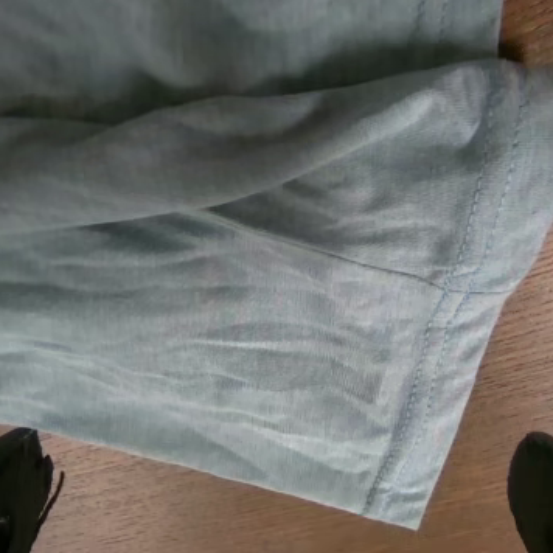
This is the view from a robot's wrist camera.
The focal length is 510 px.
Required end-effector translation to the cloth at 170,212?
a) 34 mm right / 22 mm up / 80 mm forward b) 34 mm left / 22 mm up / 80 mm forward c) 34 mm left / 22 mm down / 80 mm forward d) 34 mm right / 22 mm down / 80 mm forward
b)
